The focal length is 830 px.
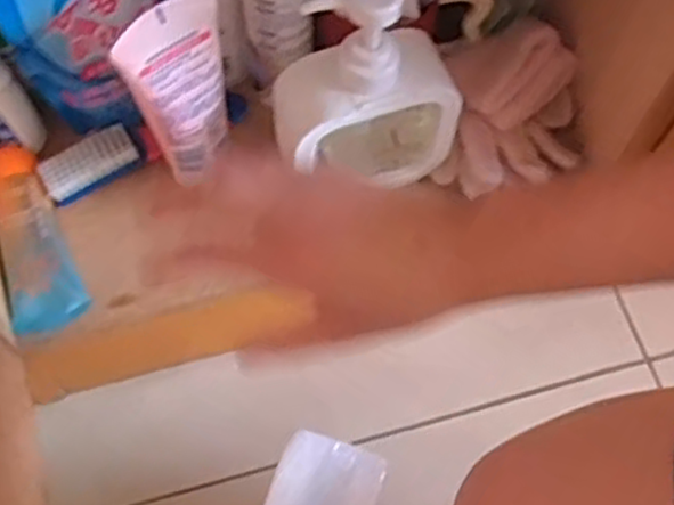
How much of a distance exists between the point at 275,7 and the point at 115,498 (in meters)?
0.409

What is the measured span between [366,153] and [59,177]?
0.711 ft

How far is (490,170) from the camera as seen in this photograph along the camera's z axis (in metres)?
0.579

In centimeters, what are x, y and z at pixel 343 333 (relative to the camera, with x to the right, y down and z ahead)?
(0.3, 3.9, 39.4)

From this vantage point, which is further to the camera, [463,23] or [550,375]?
[550,375]

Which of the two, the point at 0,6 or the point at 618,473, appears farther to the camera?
the point at 0,6

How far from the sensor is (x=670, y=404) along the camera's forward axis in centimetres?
44.5

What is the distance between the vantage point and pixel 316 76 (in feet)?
1.661

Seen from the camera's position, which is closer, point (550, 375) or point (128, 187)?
point (128, 187)

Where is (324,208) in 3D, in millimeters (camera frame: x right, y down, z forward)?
(-6, -20, 368)

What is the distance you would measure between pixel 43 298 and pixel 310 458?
23.0 cm

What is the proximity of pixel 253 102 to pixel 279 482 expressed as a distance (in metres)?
0.300

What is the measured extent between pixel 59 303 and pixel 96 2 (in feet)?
0.651

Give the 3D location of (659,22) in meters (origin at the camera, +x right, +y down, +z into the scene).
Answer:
(0.189, -0.135, 0.501)

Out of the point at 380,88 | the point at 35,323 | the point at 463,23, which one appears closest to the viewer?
the point at 380,88

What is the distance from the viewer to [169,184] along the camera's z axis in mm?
588

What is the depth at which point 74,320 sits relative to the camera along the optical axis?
0.555 meters

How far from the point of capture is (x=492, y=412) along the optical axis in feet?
2.182

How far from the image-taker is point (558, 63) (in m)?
0.581

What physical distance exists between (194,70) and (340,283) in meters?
0.192

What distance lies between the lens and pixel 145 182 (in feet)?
1.921

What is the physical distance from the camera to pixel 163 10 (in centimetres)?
45.8

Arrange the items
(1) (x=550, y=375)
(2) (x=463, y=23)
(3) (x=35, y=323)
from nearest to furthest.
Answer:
(3) (x=35, y=323), (2) (x=463, y=23), (1) (x=550, y=375)
